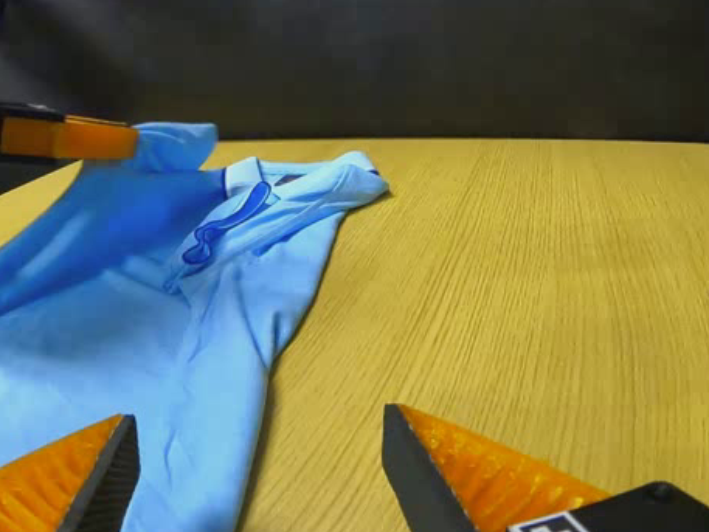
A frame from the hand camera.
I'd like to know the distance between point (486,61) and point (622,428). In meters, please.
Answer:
About 0.489 meters
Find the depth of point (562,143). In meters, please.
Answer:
About 0.548 meters
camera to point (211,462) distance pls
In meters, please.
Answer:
About 0.193 meters
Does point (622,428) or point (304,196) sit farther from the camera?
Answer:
Point (304,196)
